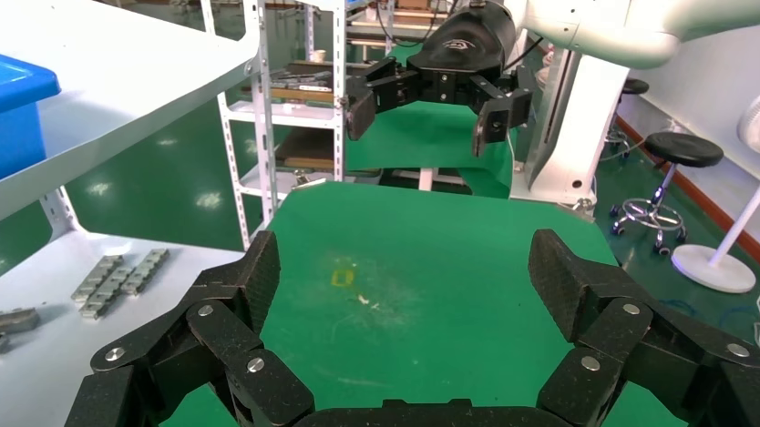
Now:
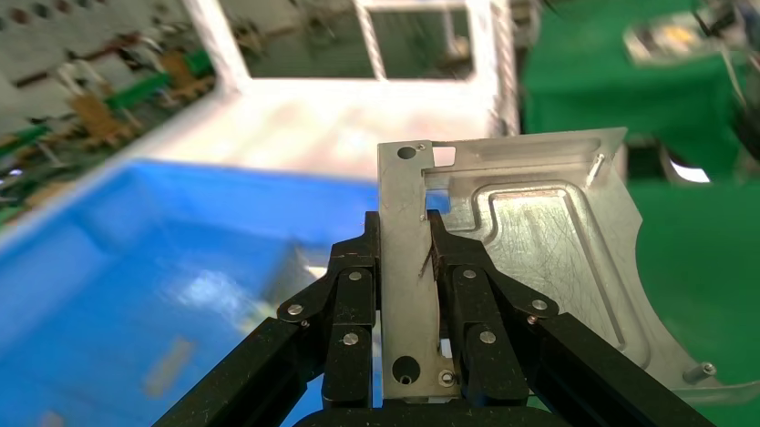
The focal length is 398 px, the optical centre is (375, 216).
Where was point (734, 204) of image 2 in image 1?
[452, 212]
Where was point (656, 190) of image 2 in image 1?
[402, 194]
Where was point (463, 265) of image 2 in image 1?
on the gripper
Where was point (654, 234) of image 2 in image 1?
[384, 227]
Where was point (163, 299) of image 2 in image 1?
out of view
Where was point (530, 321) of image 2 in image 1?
on the gripper
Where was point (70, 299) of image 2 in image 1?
out of view
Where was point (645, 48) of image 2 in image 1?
hidden
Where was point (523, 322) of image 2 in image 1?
on the gripper
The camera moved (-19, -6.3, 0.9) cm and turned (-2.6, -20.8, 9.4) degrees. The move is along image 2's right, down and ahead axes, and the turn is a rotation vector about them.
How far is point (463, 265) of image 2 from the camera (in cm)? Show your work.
In image 1: it moves with the camera, so can't triangulate
Estimated depth ≈ 12.3 cm
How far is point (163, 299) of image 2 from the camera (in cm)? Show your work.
In image 1: out of view, so can't triangulate
Estimated depth ≈ 34.1 cm
